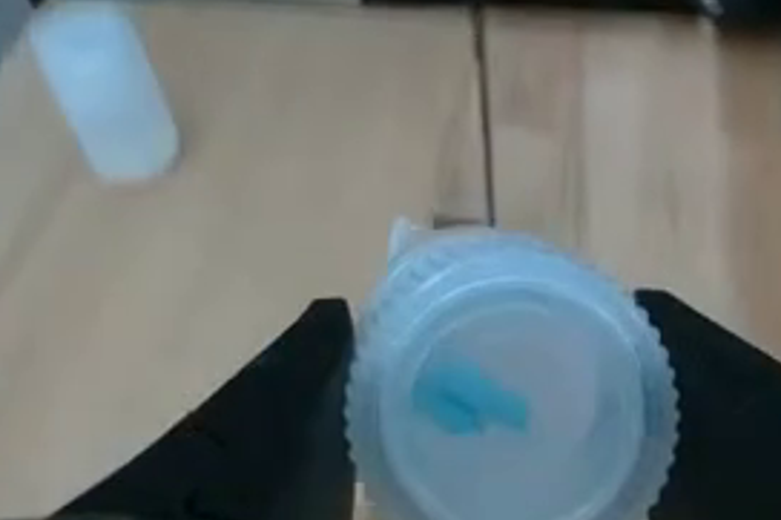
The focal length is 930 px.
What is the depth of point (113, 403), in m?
0.280
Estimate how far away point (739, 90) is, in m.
0.532
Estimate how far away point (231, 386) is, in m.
0.082
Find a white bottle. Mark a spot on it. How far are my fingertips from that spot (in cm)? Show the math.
Where the fingertips would meet: pixel (483, 345), depth: about 11.0 cm
White bottle: pixel (84, 33), depth: about 30.3 cm
Forward = object depth - fingertip depth = 30.3 - 11.0 = 19.3 cm
Right of the fingertips: about -11.2 cm
Down from the fingertips: about -6.8 cm
Distance = sqrt(forward^2 + right^2 + down^2) = sqrt(19.3^2 + (-11.2)^2 + (-6.8)^2) = 23.3 cm
